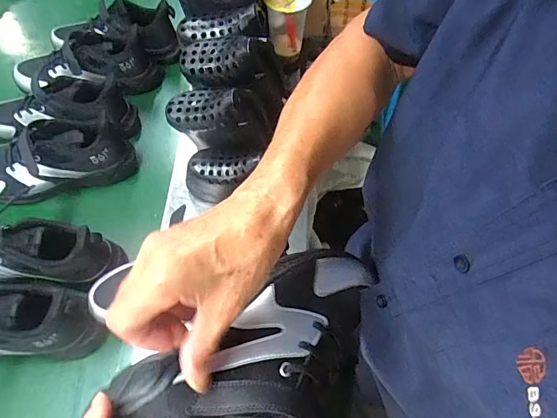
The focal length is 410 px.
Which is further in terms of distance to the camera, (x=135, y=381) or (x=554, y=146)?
(x=135, y=381)

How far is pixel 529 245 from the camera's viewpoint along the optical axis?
8.58 inches

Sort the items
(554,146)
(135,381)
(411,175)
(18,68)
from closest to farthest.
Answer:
1. (554,146)
2. (135,381)
3. (411,175)
4. (18,68)

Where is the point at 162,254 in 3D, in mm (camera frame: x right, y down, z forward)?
(-72, 28, 255)

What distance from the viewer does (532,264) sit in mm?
218

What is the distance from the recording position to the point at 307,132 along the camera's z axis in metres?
0.317

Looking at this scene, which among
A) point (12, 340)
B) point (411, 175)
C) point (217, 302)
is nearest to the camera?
point (217, 302)

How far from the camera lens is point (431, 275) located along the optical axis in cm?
29.4

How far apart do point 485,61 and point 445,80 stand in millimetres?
43

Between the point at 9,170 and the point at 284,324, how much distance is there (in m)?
0.573

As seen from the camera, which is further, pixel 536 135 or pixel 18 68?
pixel 18 68

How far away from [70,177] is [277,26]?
1.570 feet

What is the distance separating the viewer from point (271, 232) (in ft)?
0.915

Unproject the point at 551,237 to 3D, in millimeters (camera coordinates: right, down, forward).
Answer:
(135, 14, 203)

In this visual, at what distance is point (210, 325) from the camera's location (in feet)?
0.901

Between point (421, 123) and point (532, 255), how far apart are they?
0.150m

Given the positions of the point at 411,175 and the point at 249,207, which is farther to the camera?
the point at 411,175

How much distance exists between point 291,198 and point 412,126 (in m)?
0.137

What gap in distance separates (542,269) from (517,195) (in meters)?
0.040

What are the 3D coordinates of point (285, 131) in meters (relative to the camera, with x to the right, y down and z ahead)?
(0.006, -0.062, 0.325)

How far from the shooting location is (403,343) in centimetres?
33.1

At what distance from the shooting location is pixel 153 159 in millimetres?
765

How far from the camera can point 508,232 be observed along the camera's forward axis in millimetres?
229
